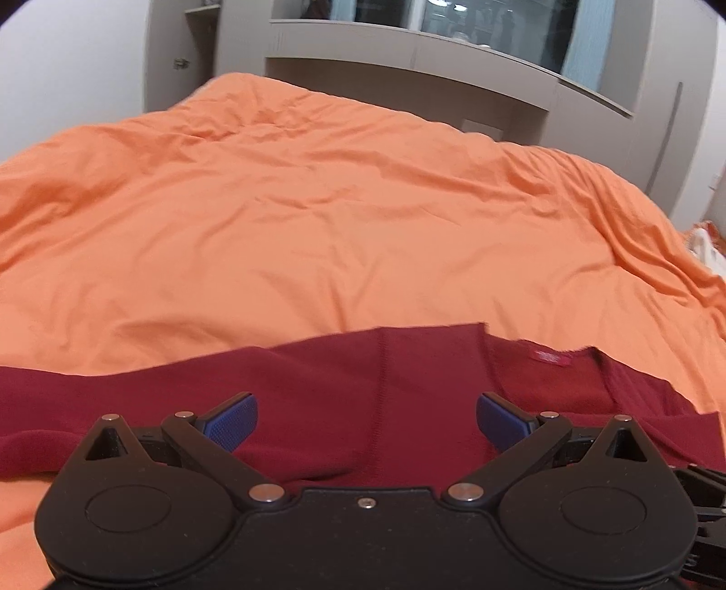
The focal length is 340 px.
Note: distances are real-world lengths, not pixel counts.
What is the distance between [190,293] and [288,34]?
153.4 centimetres

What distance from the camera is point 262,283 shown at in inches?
13.03

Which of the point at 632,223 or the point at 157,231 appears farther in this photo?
the point at 632,223

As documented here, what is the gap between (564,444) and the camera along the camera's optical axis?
81 millimetres

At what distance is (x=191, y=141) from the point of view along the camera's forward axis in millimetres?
592

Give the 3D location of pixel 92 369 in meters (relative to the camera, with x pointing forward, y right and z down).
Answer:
(0.215, -0.236, 0.047)

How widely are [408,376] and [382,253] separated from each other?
0.648 ft

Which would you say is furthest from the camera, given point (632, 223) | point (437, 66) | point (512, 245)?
point (437, 66)

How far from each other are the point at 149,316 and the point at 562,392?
0.394 metres

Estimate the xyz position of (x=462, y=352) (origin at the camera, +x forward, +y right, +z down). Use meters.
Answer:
(0.301, 0.085, 0.035)

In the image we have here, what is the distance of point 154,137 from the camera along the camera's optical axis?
502mm

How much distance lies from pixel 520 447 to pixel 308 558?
59 millimetres

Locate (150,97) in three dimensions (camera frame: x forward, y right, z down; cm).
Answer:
(116.1, -108.5, -107.7)

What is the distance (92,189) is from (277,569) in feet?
1.956

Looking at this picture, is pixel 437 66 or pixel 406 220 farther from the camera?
pixel 437 66

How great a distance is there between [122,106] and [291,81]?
0.867 metres

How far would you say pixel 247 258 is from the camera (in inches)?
14.24

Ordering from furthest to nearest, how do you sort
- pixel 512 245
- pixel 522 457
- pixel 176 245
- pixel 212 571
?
pixel 512 245 → pixel 176 245 → pixel 522 457 → pixel 212 571

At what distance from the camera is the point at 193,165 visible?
541mm

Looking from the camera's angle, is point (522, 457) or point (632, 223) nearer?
point (522, 457)

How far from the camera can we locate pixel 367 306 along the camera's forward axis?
344 millimetres

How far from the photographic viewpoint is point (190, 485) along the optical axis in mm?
56

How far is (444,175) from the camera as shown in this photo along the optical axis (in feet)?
2.096
